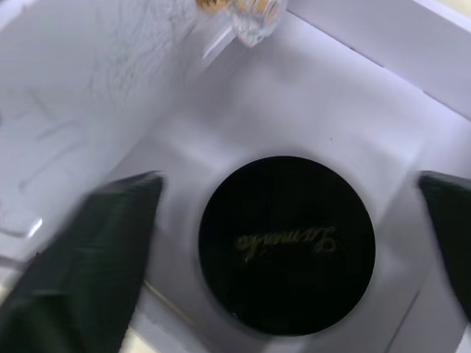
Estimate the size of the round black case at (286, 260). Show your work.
Actual size ≈ 5.2 cm
Edge pixels: (286, 157), (286, 335)
Size in pixels = 335 - 157 = 178 px
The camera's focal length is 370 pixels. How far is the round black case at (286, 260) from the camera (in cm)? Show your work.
Depth = focal length × actual size / size in pixels = 370 × 5.2 / 178 = 10.8 cm
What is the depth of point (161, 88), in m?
0.093
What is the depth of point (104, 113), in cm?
8.0
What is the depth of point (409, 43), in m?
0.142
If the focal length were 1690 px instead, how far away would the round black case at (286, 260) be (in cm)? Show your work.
Depth = focal length × actual size / size in pixels = 1690 × 5.2 / 178 = 49.4 cm
